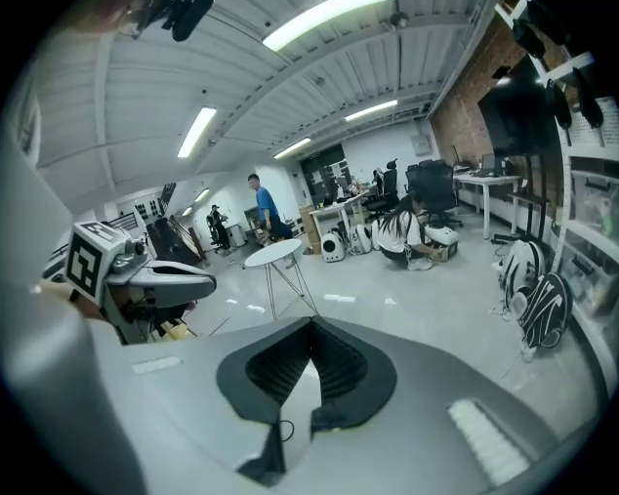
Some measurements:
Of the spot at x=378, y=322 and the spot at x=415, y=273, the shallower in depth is the spot at x=378, y=322.
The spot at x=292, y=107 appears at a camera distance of 7 feet.
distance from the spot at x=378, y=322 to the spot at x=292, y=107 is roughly 12 feet
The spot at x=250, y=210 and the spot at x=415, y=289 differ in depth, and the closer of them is the spot at x=415, y=289.
